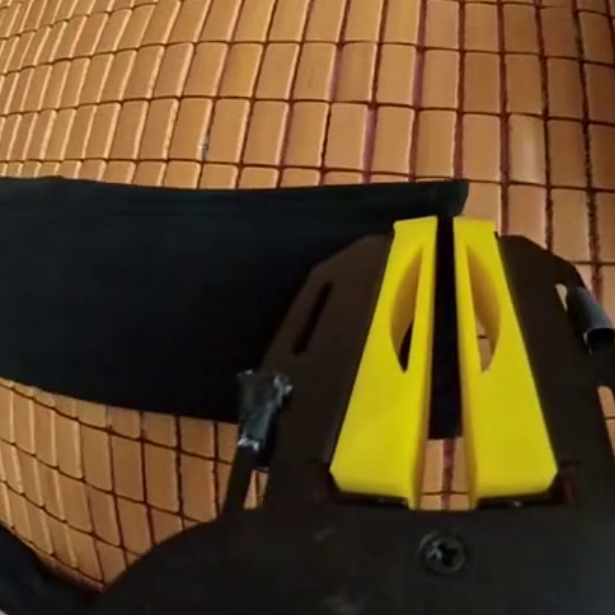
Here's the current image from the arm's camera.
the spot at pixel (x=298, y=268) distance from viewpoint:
8.7 inches
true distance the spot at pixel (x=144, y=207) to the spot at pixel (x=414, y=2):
8.2 inches
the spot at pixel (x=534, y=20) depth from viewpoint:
7.6 inches
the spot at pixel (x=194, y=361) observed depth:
9.3 inches
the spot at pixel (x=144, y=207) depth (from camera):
9.7 inches
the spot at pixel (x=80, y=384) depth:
10.3 inches
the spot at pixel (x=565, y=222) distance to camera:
7.4 inches
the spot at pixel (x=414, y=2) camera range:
8.4 inches
